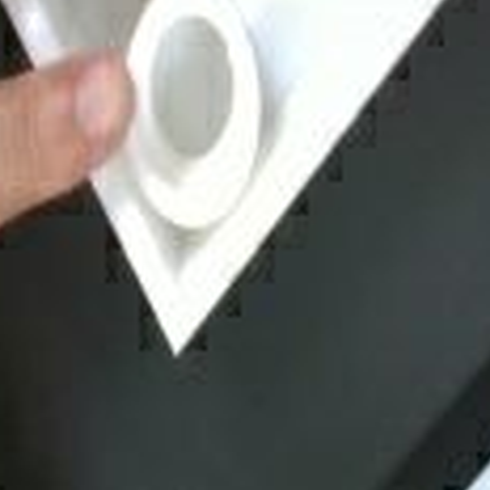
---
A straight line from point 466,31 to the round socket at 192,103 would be eight centimetres long.
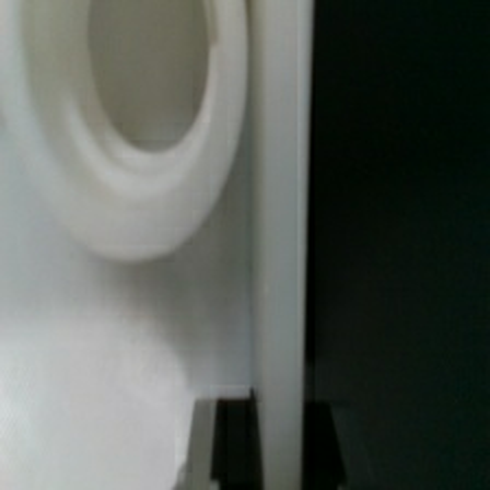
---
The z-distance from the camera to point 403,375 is thirteen centimetres.
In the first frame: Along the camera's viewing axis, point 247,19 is eighteen centimetres out.
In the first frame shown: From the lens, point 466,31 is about nineteen centimetres away.
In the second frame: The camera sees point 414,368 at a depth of thirteen centimetres.
